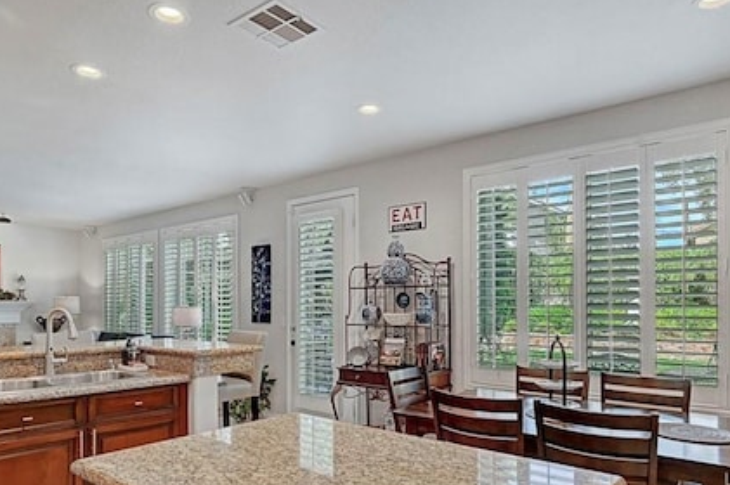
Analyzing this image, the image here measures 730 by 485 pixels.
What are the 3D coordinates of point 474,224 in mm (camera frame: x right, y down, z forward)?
(877, -136, 4393)

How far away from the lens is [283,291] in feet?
19.2

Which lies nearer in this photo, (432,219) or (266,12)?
(266,12)

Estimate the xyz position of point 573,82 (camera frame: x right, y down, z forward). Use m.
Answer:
(1.26, -0.96, 3.41)

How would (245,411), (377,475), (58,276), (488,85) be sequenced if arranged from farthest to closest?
(58,276)
(245,411)
(488,85)
(377,475)

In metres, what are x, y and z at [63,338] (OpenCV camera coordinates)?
(-3.56, 1.14, 6.18)

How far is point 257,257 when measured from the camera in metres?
6.18

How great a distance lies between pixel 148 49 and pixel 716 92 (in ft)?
11.0

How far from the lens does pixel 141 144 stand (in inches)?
182

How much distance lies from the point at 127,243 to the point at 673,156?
24.4 ft

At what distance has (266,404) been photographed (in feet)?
19.0

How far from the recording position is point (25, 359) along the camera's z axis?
10.1 ft

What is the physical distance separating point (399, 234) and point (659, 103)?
2.20 m

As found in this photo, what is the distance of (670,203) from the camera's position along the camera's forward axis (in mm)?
3509

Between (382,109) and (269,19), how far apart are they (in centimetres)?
134

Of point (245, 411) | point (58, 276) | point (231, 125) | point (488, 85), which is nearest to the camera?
point (488, 85)

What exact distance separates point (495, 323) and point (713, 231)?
5.10ft

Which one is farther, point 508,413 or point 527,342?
point 527,342

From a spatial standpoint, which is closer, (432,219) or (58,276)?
(432,219)

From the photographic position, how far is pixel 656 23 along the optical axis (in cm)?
273

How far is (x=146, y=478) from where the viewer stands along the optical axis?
4.26 feet

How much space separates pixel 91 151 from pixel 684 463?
4.88 meters

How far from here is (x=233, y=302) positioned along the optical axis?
6472 mm
